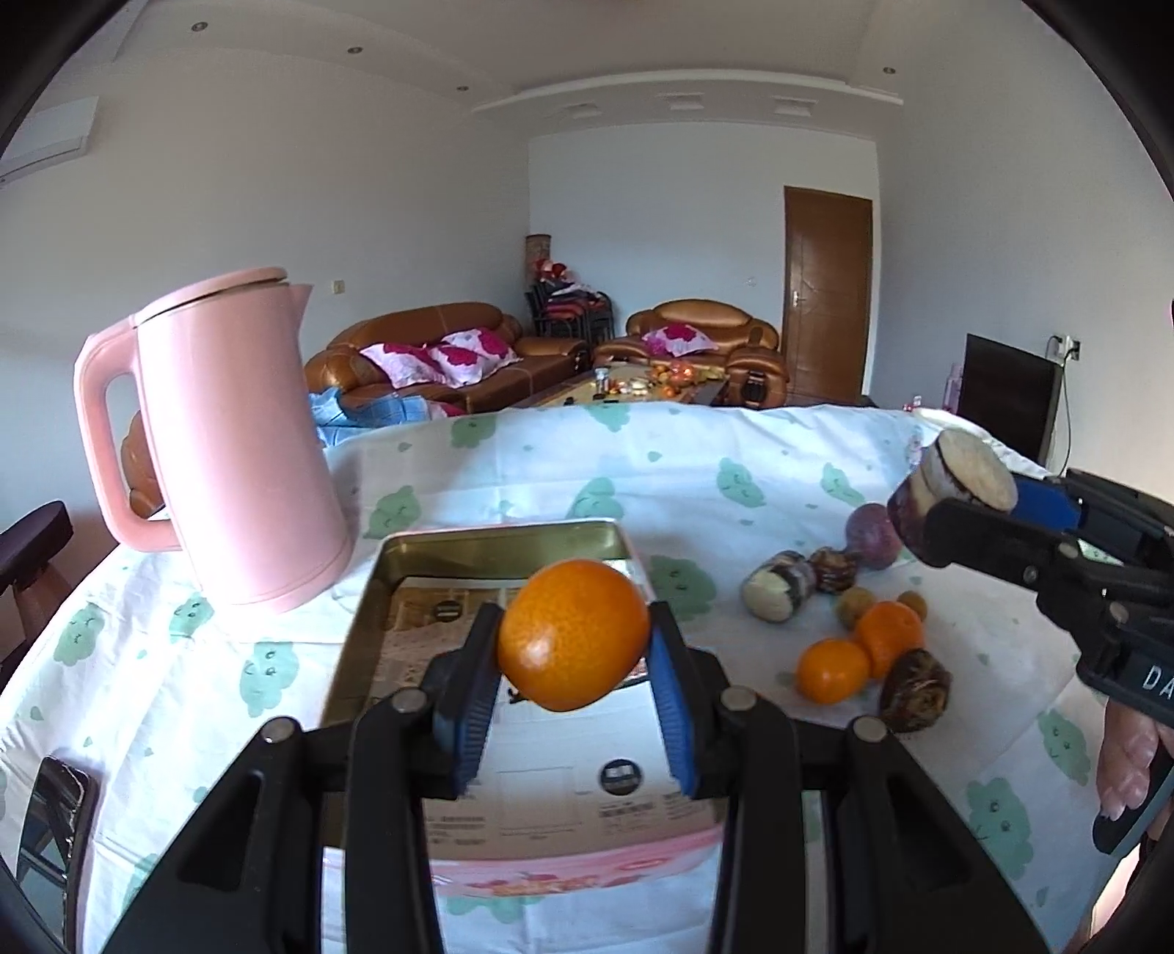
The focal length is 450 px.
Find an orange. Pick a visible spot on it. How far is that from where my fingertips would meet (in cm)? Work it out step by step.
Where the fingertips would meet: pixel (573, 619), depth ≈ 13.1 cm
Orange: pixel (572, 634), depth ≈ 9.6 cm
Forward = object depth - fingertip depth = 9.6 - 13.1 = -3.5 cm
Right of the fingertips ≈ 0.0 cm
Down from the fingertips ≈ -0.6 cm
Straight-line distance = √(forward² + right² + down²) = √((-3.5)² + 0.0² + (-0.6)²) = 3.6 cm
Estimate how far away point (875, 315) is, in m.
3.271
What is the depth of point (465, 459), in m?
0.399
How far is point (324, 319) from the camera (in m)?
2.300
